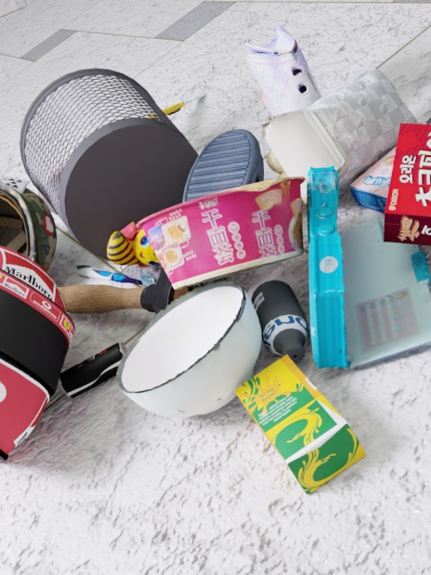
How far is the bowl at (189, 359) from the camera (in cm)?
82.7
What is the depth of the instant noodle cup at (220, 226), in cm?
86.8
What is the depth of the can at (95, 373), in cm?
95.5
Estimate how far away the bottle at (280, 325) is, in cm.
83.9
